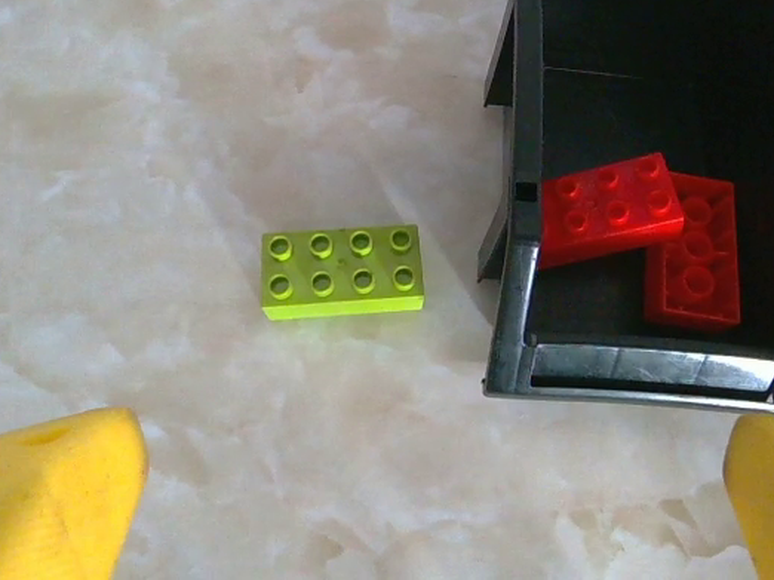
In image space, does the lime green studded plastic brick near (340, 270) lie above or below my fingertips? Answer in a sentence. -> In the frame, the lime green studded plastic brick near (340, 270) is above the fingertips.
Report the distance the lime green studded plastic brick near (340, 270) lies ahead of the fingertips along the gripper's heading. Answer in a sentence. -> The fingertips would draw even with the lime green studded plastic brick near (340, 270) after a forward move of 13.1 centimetres.
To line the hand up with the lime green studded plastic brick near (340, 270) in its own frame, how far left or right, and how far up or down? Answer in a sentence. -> In the tool frame, pointing the fingers straight at the lime green studded plastic brick near (340, 270) calls for a shift of 3.8 centimetres to the left and 4.5 centimetres down.
